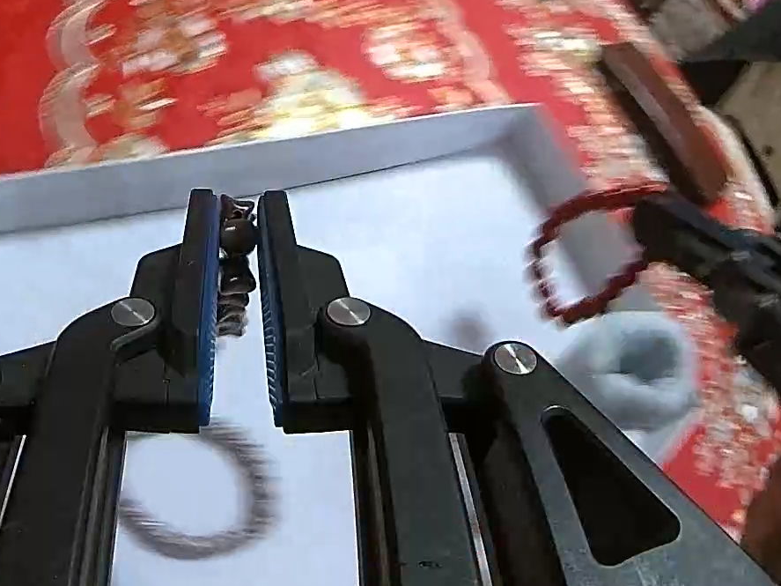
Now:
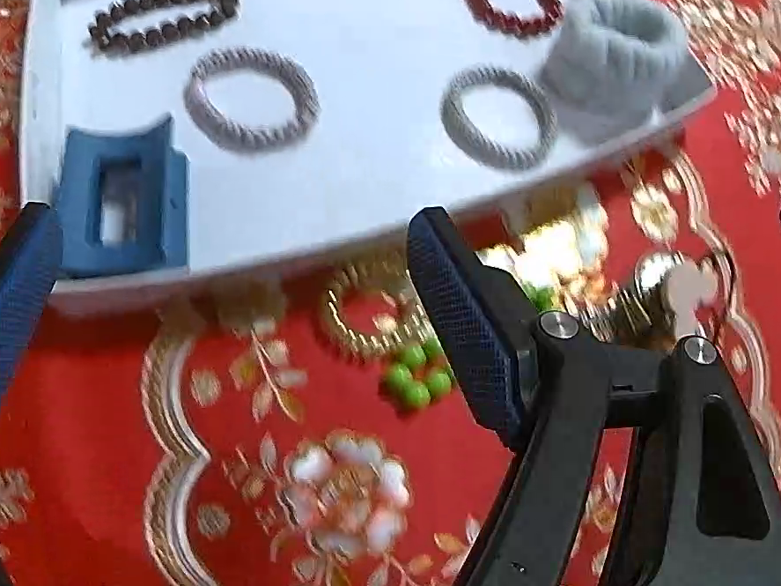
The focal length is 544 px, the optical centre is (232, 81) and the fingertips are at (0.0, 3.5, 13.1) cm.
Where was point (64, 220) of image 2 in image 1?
out of view
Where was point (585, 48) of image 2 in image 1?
[605, 403]
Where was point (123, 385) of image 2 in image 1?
out of view
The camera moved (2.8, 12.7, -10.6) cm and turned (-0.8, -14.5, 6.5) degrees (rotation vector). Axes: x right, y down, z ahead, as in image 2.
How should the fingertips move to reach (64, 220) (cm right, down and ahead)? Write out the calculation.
Same point in image 1: out of view, so can't triangulate
Depth: about 19.4 cm
Right of the camera: about -6.4 cm
Down from the camera: about 5.2 cm
From the fingertips = (right, down, depth) - fingertips = (-6.4, 5.2, 19.4) - (0.0, 3.5, 13.1) = (-6.4, 1.7, 6.3) cm
Between the fingers? no
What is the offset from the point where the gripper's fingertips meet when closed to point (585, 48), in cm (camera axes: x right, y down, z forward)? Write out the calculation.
Same point in image 1: (605, 403)
Lens distortion: too large to triangulate
Depth: about 22.3 cm
Right of the camera: about 17.1 cm
Down from the camera: about -1.6 cm
From the fingertips = (right, down, depth) - fingertips = (17.1, -1.6, 22.3) - (0.0, 3.5, 13.1) = (17.1, -5.1, 9.2) cm
Between the fingers? no
